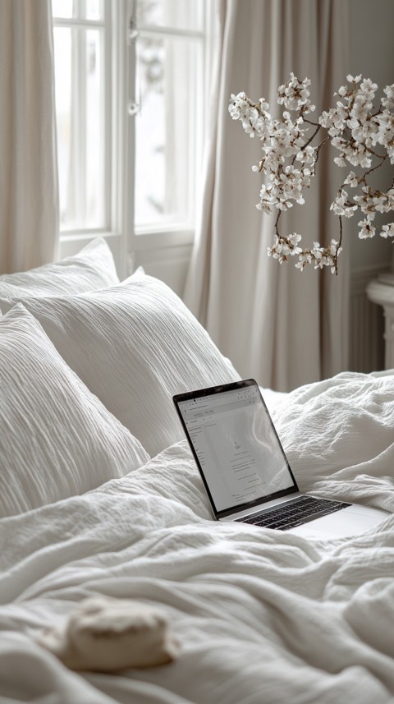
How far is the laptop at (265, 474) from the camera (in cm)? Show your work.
Endpoints: (178, 394), (326, 540)
Physical size ≈ 36.6 cm
Size in the image = sqrt((326 - 178)^2 + (540 - 394)^2) = 208 px
Focal length ≈ 920 px
Depth = focal length * physical size / size in the image = 920 * 36.6 / 208 = 161.9 cm
